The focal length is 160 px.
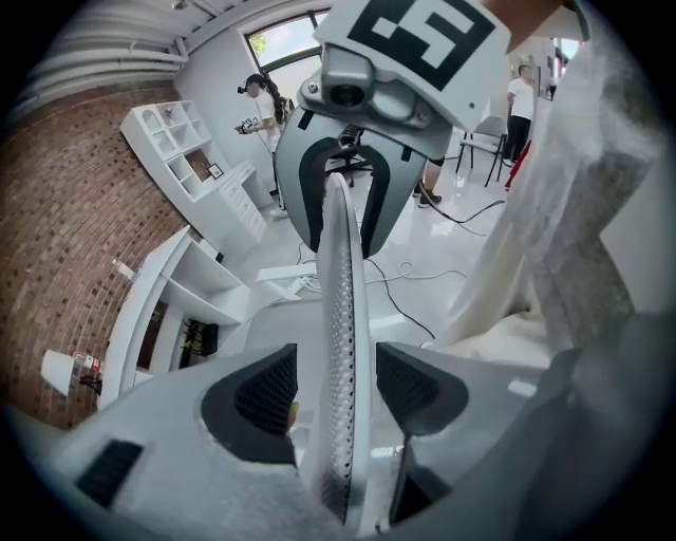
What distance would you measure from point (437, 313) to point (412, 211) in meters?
0.98

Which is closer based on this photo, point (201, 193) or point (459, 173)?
point (201, 193)

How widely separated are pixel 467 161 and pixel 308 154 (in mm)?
3063

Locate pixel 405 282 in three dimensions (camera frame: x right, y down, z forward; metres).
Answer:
(0.440, 0.112, 1.010)

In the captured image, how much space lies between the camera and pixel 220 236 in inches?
62.09

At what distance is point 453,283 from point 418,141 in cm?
109.9

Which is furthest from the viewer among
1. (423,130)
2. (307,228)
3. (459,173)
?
(459,173)

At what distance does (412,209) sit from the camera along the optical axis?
4.650 ft

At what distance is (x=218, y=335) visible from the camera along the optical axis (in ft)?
3.68

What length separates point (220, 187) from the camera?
3.970ft

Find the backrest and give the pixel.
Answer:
(340, 338)

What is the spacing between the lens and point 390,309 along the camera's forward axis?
933mm

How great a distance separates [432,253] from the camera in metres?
1.08

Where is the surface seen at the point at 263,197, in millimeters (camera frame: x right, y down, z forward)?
(-1162, -1065, 2230)

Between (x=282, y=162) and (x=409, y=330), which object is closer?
(x=282, y=162)

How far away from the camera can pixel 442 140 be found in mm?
78

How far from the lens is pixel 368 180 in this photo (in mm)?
1964

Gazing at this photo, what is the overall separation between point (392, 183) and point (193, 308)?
4.646 ft
